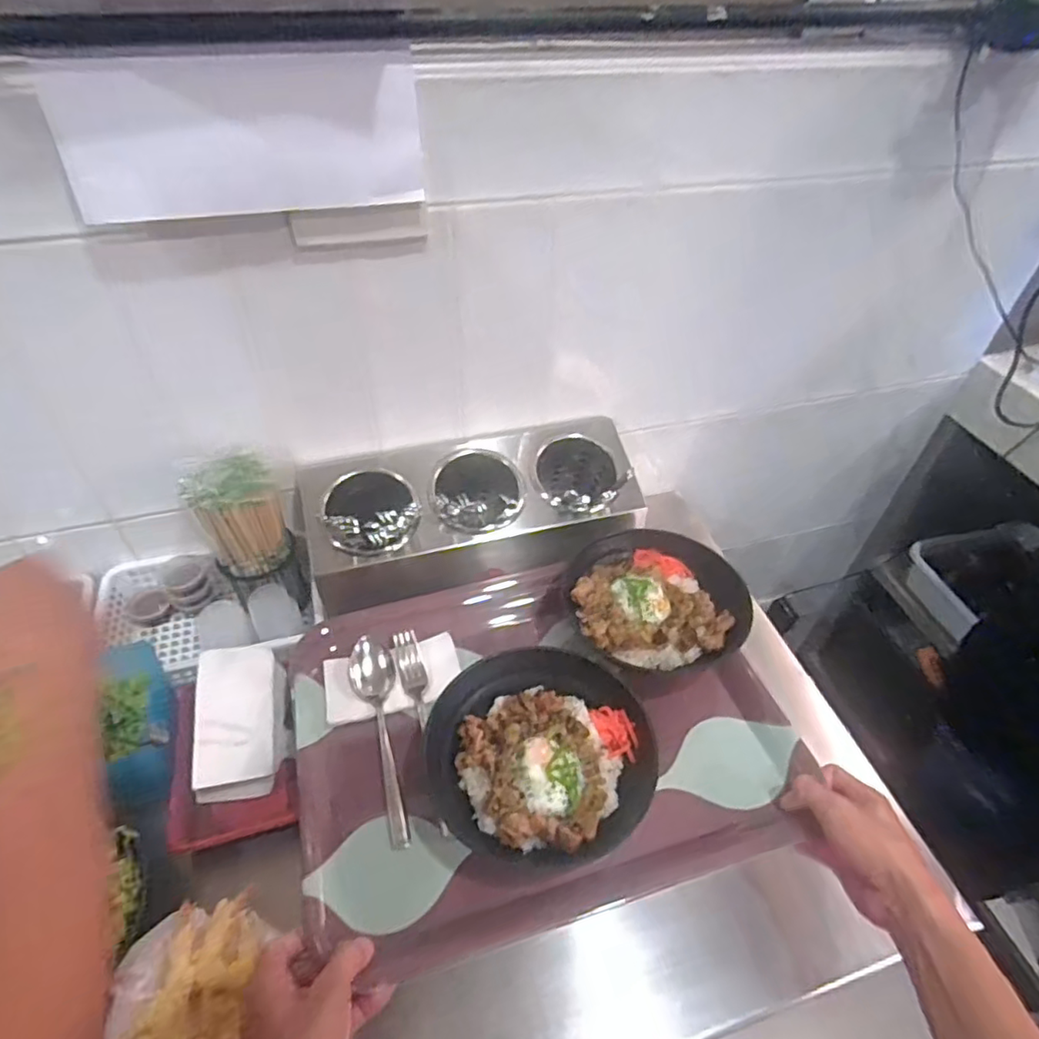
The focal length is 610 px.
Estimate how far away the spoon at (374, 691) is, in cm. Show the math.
Opposite edges: (366, 637), (401, 849)
True size across the line of sight ~ 19.5 cm
Apparent size = sqrt((401 - 366)**2 + (849 - 637)**2) = 215 px
Depth = focal length * true size / apparent size = 610 * 19.5 / 215 = 55.3 cm
